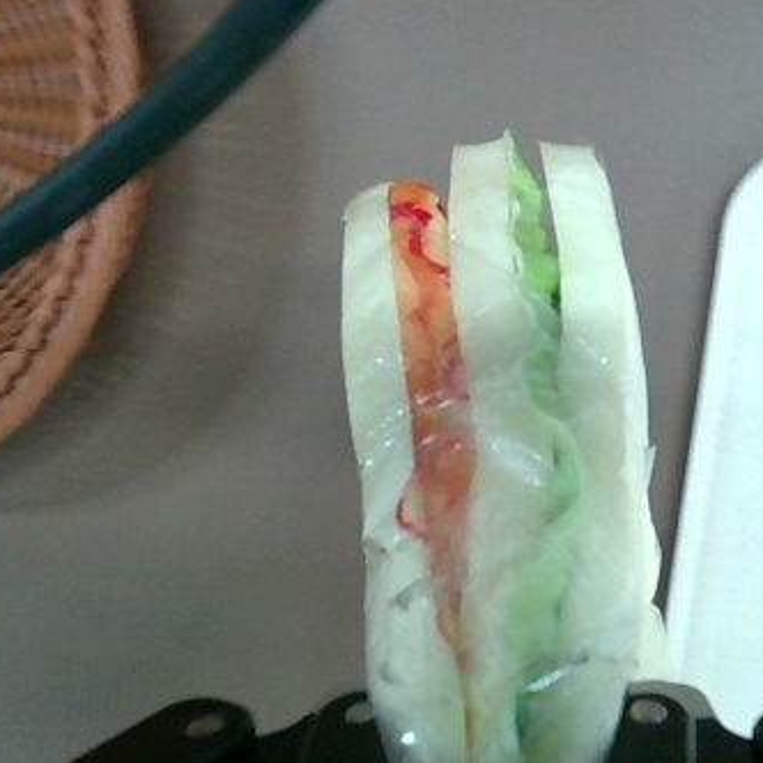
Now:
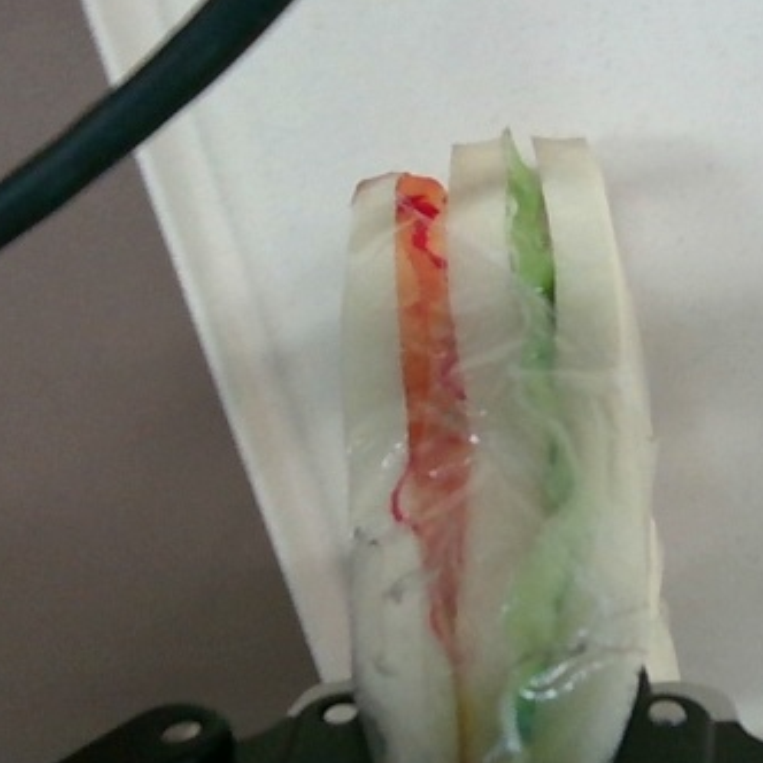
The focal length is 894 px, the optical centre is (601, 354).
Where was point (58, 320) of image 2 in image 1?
hidden
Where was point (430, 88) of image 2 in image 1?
out of view
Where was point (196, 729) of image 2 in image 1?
on the gripper
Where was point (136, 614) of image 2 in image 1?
hidden
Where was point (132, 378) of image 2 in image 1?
hidden
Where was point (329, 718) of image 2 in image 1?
on the gripper
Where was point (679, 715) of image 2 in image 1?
on the gripper
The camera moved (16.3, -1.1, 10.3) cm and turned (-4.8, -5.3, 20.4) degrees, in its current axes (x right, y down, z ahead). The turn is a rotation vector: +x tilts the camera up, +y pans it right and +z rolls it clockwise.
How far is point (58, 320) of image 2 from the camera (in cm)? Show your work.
Match in image 1: hidden, so can't triangulate
Estimated depth ≈ 23.7 cm
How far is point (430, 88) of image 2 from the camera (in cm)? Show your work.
Match in image 1: out of view, so can't triangulate
Estimated depth ≈ 20.4 cm
